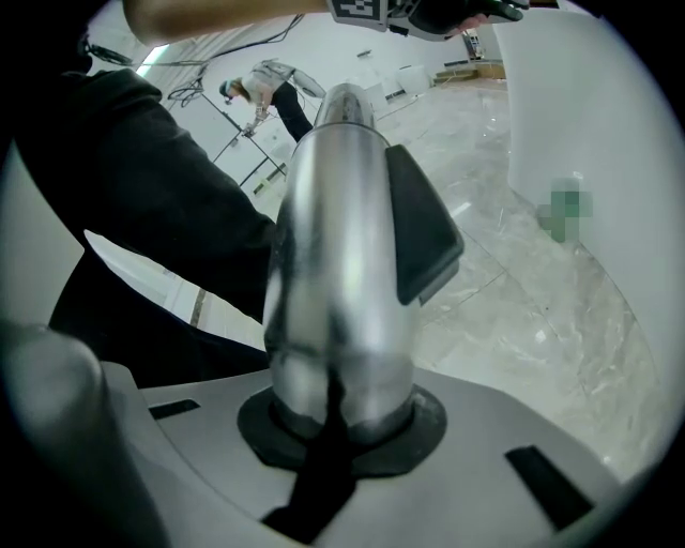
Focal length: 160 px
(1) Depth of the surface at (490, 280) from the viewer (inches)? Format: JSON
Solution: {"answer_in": 14.4}
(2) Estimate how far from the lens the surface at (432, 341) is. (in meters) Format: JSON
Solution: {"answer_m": 0.386}
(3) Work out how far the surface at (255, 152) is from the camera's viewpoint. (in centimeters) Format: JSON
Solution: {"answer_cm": 189.1}
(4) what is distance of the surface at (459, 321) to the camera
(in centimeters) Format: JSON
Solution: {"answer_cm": 37.1}
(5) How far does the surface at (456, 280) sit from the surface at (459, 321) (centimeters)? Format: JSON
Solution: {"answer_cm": 11.9}
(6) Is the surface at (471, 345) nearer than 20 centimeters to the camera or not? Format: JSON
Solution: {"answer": false}
